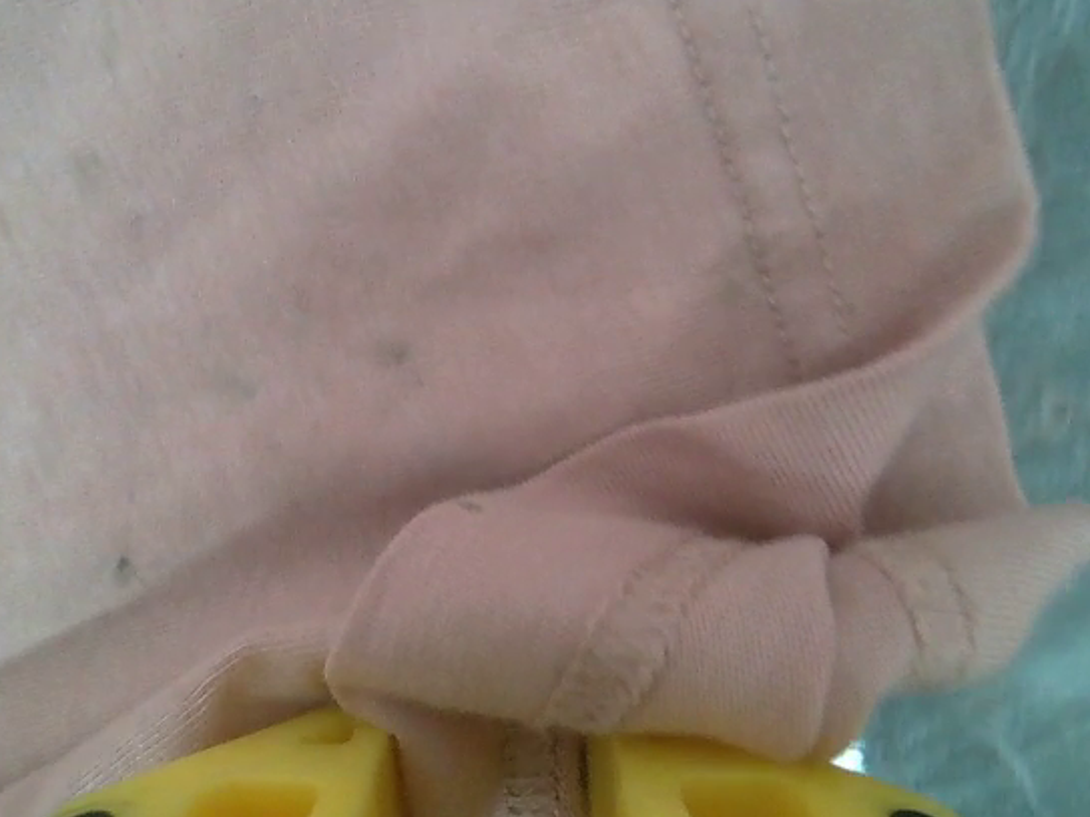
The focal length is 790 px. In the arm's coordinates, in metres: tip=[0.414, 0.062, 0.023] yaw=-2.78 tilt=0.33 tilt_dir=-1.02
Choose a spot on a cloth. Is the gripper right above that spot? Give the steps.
Cloth: pixel (462, 350)
Spot straight below the gripper: (499, 728)
Gap right in the image ≈ -0.005 m
Gap up in the image ≈ 0.044 m
Image right, in the arm's axes = (cos(yaw), sin(yaw)) = (cos(-2.78), sin(-2.78)) = (-0.935, -0.354)
Image up, in the arm's axes = (-sin(yaw), cos(yaw)) = (0.354, -0.935)
Move = gap right × image right + gap up × image up = -0.005 × (-0.935, -0.354) + 0.044 × (0.354, -0.935) = (0.020, -0.039) m
Goal = tip + move = (0.414, 0.062) + (0.020, -0.039) = (0.434, 0.023) m
Distance to move = √(0.020² + (-0.039)²) = 0.044 m
Lined up (within 0.02 m)? 0.044 ≥ 0.02, so no
